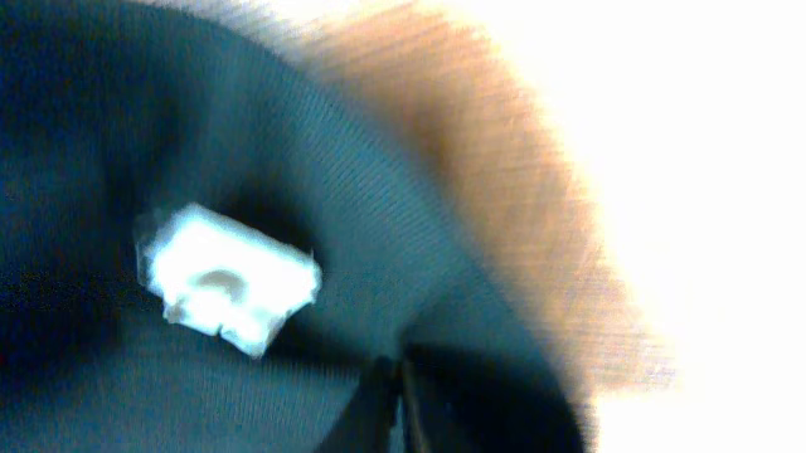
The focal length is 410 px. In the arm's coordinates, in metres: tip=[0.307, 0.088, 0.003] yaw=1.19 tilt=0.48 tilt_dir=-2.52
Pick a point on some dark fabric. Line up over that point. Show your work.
Dark fabric: at (315, 190)
Spot straight below the gripper: (417, 352)
Gap right in the picture ≈ -0.029 m
Gap up in the picture ≈ 0.040 m
Picture right, in the arm's axes = (cos(yaw), sin(yaw)) = (cos(1.19), sin(1.19)) = (0.372, 0.928)
Picture up, in the arm's axes = (-sin(yaw), cos(yaw)) = (-0.928, 0.372)
Move = gap right * picture right + gap up * picture up = -0.029 * (0.372, 0.928) + 0.040 * (-0.928, 0.372) = (-0.048, -0.012) m
New position = tip + move = (0.307, 0.088) + (-0.048, -0.012) = (0.259, 0.076) m
Length of the move = sqrt((-0.048)^2 + (-0.012)^2) = 0.049 m
Already lined up (within 0.02 m)? 0.049 >= 0.02, so no
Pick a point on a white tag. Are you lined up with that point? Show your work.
White tag: at (226, 282)
Spot straight below the gripper: (417, 352)
Gap right in the picture ≈ -0.057 m
Gap up in the picture ≈ 0.013 m
Picture right, in the arm's axes = (cos(yaw), sin(yaw)) = (cos(1.19), sin(1.19)) = (0.372, 0.928)
Picture up, in the arm's axes = (-sin(yaw), cos(yaw)) = (-0.928, 0.372)
Move = gap right * picture right + gap up * picture up = -0.057 * (0.372, 0.928) + 0.013 * (-0.928, 0.372) = (-0.033, -0.048) m
New position = tip + move = (0.307, 0.088) + (-0.033, -0.048) = (0.274, 0.040) m
Length of the move = sqrt((-0.033)^2 + (-0.048)^2) = 0.058 m
Lined up (within 0.02 m)? 0.058 >= 0.02, so no
